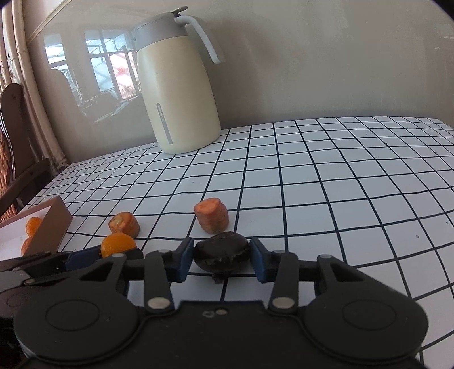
If y coordinates were measured upward from the bottom edge of the photo, which of the dark brown chestnut-like fruit @ (221, 254) or the cream thermos jug would have the larger y? Answer: The cream thermos jug
If the orange @ (115, 242) and the dark brown chestnut-like fruit @ (221, 254) swapped places, would the orange @ (115, 242) end up farther right in the picture? Answer: Yes
If this photo were flipped left to right, would the orange @ (115, 242) appear to the left or right of the dark brown chestnut-like fruit @ (221, 254)? Answer: Right
If the camera may only move in a straight line, which of the cream thermos jug or the orange @ (115, 242) is the longer trip to bump? Answer: The cream thermos jug
